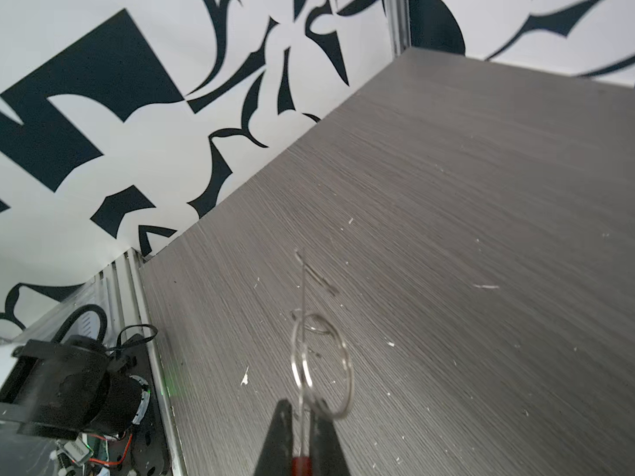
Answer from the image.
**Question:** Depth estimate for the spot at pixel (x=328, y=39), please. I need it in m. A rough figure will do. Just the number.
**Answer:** 0.62

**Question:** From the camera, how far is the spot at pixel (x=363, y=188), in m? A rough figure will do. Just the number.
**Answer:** 0.47

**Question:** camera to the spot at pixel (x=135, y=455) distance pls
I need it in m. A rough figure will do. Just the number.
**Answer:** 0.32

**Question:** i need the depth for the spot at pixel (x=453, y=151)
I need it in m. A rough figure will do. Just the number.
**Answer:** 0.45

